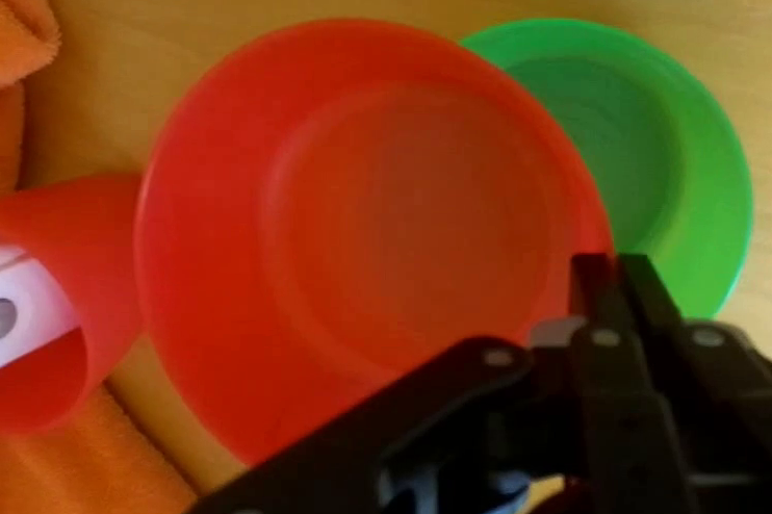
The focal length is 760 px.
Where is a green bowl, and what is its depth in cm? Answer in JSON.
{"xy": [720, 201], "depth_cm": 24.5}
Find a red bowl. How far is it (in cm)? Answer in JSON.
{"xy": [412, 211], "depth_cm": 21.3}
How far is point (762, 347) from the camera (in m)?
0.286
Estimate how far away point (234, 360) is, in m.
0.204
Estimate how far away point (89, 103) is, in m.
0.301
